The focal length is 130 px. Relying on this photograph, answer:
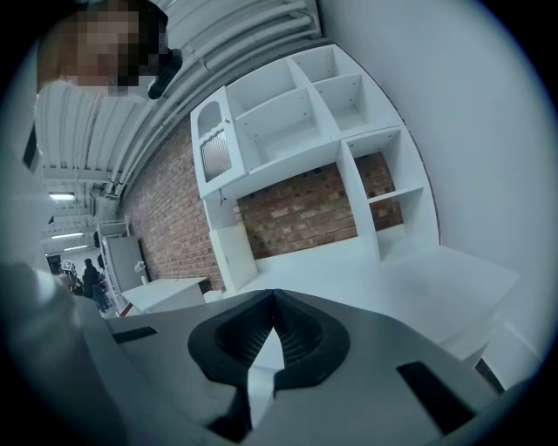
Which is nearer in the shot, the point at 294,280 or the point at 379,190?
the point at 294,280

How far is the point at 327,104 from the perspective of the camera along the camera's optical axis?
55.4 cm

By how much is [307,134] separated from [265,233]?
2.167 feet

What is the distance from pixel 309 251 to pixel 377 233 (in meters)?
0.400

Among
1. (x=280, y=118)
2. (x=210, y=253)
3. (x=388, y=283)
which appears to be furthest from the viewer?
(x=210, y=253)

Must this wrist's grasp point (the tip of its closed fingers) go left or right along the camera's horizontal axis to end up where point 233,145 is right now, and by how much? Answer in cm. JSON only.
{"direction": "left", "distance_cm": 20.1}

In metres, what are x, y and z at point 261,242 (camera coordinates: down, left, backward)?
(0.123, 0.112, -0.876)

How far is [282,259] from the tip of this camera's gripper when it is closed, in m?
0.672

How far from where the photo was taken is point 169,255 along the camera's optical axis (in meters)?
1.233

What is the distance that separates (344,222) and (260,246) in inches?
21.89

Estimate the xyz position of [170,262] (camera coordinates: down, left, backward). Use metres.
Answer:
(0.442, 1.246, -1.241)

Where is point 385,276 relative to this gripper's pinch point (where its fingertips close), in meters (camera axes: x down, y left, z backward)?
(0.112, -0.345, -0.227)

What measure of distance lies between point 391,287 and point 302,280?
1.114 ft

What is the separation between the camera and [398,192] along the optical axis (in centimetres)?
37.5

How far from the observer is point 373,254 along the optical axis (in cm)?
44.5

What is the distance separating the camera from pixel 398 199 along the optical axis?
0.536m

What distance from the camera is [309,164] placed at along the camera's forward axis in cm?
60.4

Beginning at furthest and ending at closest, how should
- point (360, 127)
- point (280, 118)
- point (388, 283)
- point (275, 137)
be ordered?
point (275, 137), point (280, 118), point (360, 127), point (388, 283)

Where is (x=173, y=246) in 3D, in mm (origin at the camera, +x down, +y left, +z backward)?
(233, 1117, -1186)

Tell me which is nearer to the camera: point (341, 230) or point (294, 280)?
point (294, 280)

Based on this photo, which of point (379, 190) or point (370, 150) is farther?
point (379, 190)

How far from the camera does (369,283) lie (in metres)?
0.339

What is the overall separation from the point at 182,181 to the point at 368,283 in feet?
4.979

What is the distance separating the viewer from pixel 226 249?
607 mm

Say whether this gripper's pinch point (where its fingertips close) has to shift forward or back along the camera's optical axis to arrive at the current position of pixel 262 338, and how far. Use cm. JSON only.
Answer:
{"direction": "back", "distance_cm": 2.1}

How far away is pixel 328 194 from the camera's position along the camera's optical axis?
0.727m

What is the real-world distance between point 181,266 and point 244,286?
100.5 centimetres
